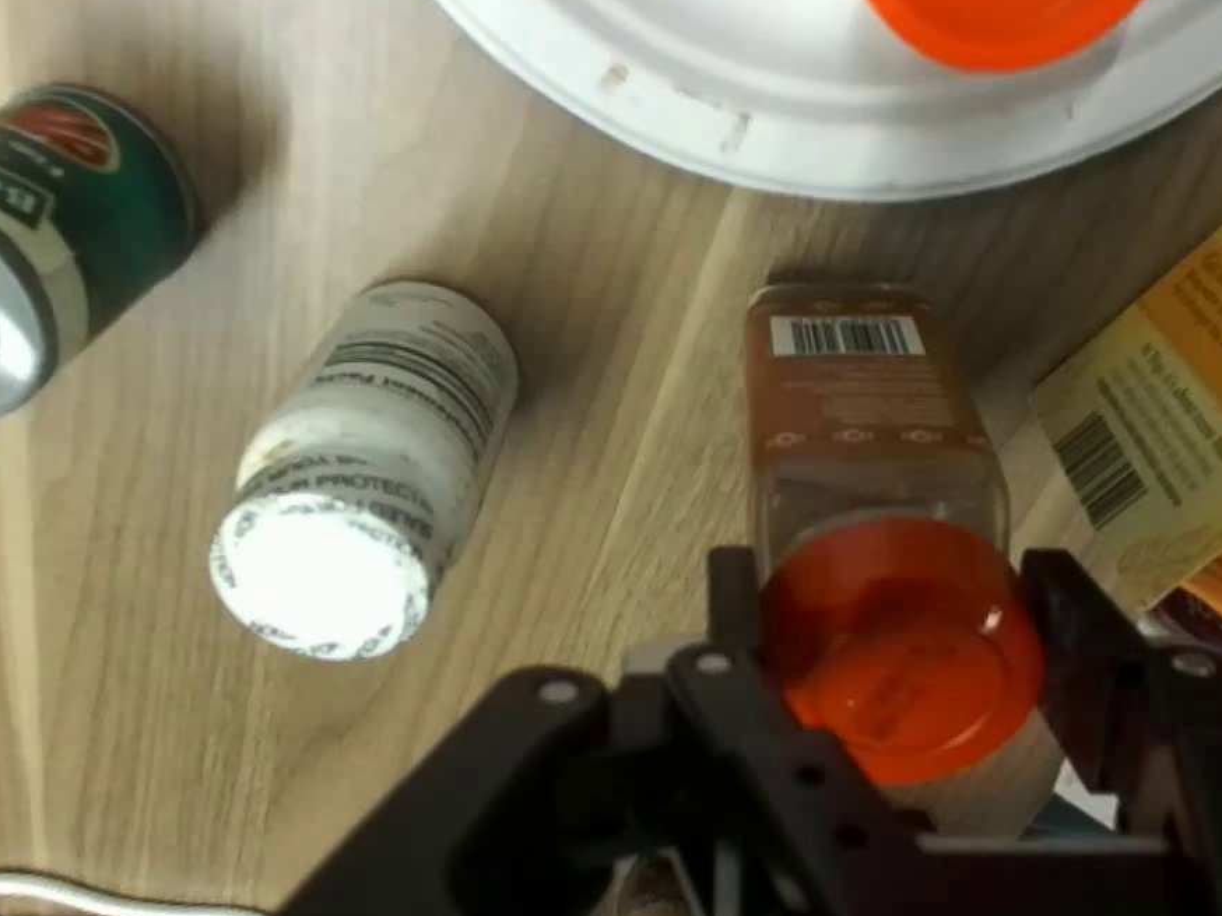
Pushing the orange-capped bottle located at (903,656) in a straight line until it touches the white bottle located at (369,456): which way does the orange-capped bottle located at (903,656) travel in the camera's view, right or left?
left
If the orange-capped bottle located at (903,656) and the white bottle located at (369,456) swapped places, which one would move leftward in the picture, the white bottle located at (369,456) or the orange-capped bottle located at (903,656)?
the orange-capped bottle
